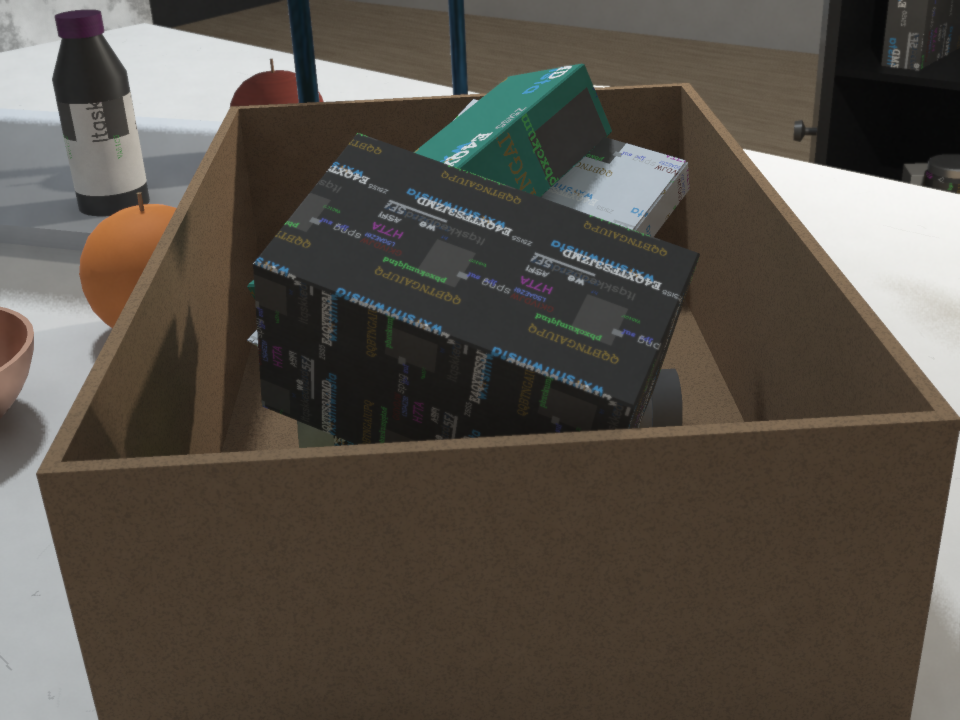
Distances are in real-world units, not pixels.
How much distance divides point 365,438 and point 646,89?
347 millimetres

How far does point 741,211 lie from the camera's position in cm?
54.7

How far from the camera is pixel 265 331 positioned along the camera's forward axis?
0.379 metres

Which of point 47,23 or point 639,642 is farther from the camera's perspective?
point 47,23

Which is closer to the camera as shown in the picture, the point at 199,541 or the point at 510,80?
the point at 199,541

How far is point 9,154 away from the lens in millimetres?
966

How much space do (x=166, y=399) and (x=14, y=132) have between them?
667 millimetres

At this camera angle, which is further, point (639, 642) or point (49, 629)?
point (49, 629)

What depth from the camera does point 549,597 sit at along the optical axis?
0.356 m

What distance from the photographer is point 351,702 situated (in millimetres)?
371

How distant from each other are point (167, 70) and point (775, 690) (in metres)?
1.071

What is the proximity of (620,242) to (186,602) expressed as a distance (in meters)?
0.174

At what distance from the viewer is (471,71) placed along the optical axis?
149.27 inches

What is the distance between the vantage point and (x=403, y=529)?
342 mm

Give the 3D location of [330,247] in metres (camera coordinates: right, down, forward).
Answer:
(-0.046, -0.035, 0.365)

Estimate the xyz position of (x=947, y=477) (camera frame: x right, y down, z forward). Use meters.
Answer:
(0.136, 0.034, 0.342)

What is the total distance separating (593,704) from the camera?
14.82 inches
